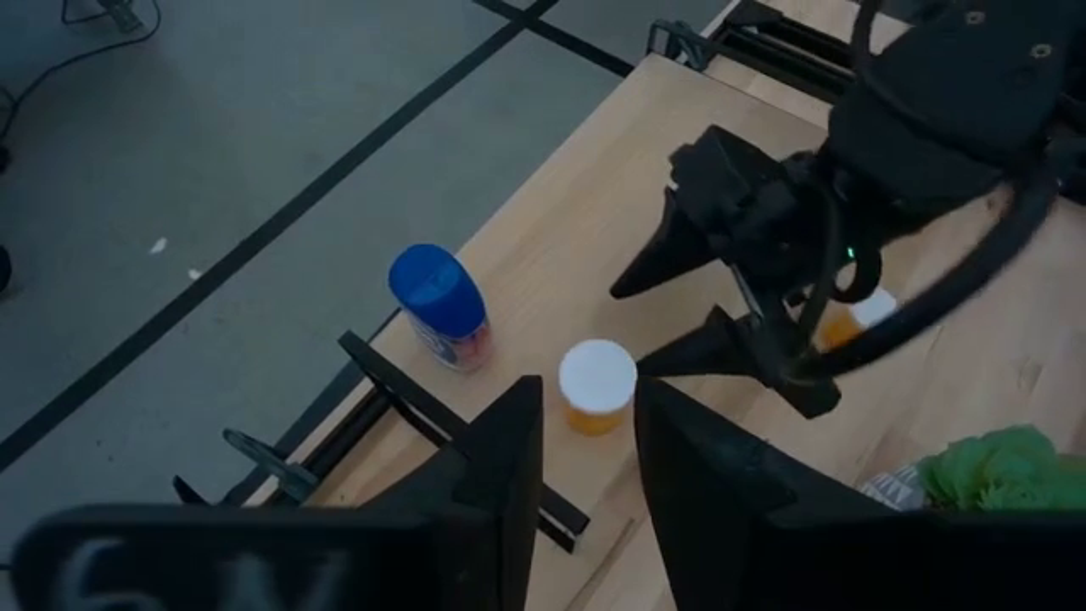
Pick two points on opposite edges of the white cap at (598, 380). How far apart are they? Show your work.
Real span ≈ 4.3 cm
Edge pixels: (598, 340), (598, 413)
Span in the image = 413 − 340 = 73 px
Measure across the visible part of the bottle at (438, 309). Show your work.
Real span ≈ 4.5 cm
Edge pixels: (413, 324), (477, 287)
Span in the image = √((477 − 413)² + (324 − 287)²) = 74 px
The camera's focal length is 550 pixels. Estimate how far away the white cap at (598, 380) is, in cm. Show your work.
Distance = focal length × real span ÷ span in the image = 550 × 4.3 ÷ 73 = 32.4 cm
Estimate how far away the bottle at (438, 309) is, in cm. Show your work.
Distance = focal length × real span ÷ span in the image = 550 × 4.5 ÷ 74 = 33.4 cm
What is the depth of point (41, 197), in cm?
172.3
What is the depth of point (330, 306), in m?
1.540
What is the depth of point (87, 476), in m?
1.348
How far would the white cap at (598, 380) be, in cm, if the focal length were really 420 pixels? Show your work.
Distance = focal length × real span ÷ span in the image = 420 × 4.3 ÷ 73 = 24.7 cm
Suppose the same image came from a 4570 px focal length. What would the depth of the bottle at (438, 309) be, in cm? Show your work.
Distance = focal length × real span ÷ span in the image = 4570 × 4.5 ÷ 74 = 277.9 cm
